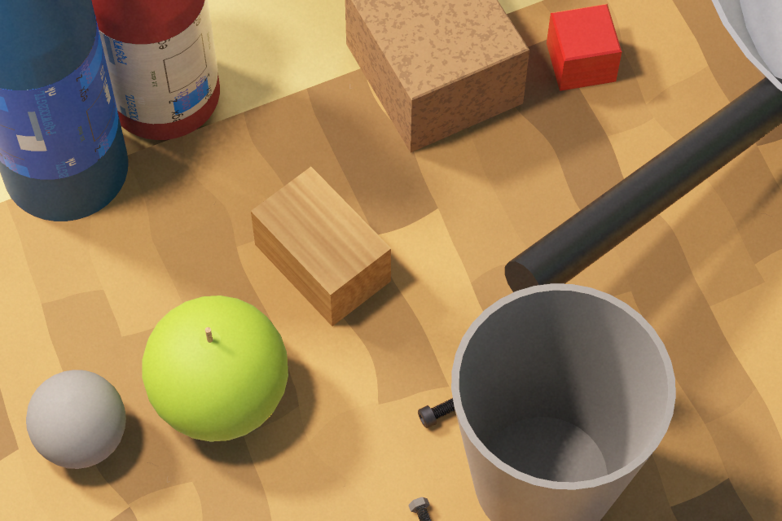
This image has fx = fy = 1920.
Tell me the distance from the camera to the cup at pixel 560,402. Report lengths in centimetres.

84.0cm

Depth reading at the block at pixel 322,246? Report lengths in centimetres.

85.8cm

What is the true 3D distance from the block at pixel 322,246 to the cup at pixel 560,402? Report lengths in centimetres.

12.7cm

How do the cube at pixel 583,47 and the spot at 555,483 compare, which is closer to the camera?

the spot at 555,483

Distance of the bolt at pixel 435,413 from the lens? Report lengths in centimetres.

84.9cm

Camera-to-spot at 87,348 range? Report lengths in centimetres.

87.1cm

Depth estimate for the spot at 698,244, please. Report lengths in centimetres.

89.6cm

